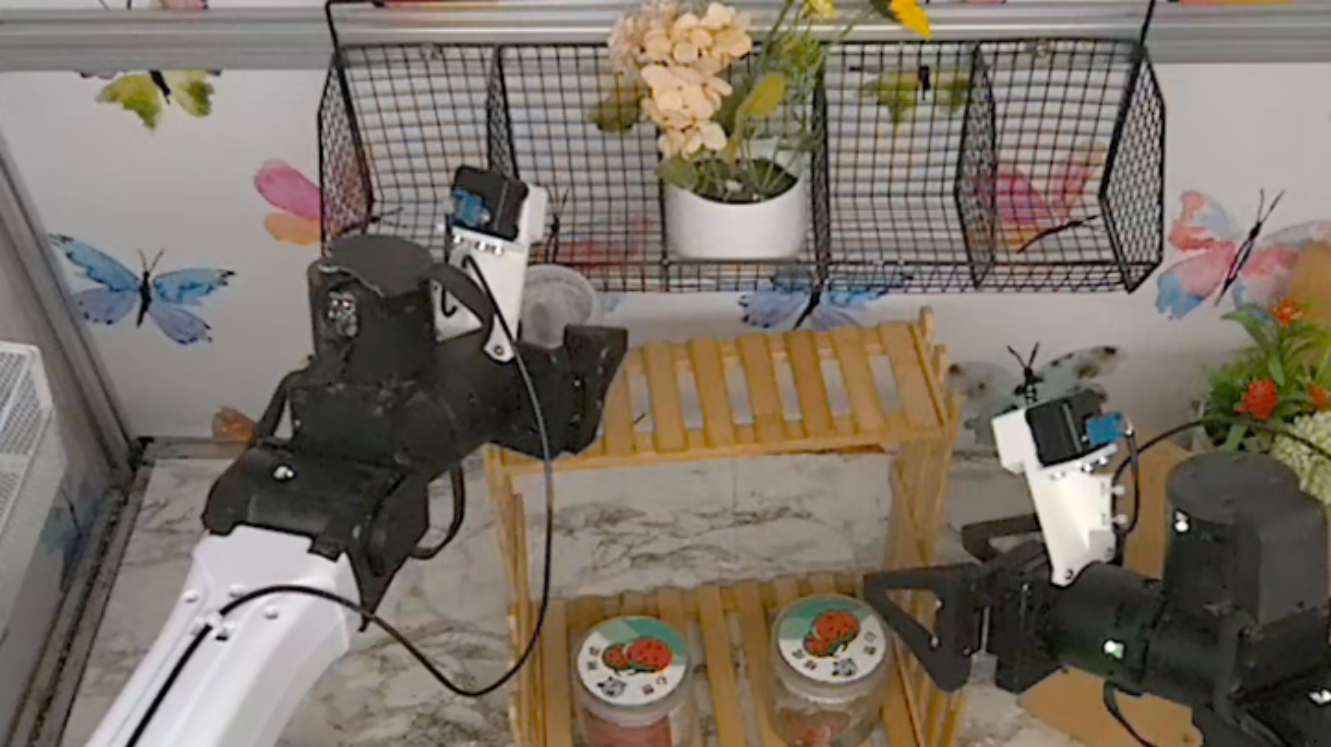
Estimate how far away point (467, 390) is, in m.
0.705
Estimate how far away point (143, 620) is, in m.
1.120
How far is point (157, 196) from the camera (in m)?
1.067
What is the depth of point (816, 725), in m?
0.988
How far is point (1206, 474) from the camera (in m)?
0.637
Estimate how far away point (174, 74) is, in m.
1.002
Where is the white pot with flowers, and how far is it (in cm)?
(720, 102), 84.4 cm
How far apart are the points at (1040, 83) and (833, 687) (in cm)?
44.1
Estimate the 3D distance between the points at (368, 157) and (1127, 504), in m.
0.620
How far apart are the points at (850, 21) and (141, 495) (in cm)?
72.6
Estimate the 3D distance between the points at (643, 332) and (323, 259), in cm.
23.7
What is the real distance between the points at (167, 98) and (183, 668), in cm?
64.9
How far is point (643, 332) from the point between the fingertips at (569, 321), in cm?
4.4
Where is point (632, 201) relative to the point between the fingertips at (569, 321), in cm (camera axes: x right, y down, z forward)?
3.1, -10.0, 10.7
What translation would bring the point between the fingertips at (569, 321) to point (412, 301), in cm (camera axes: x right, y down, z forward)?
-5.0, 2.7, -19.9
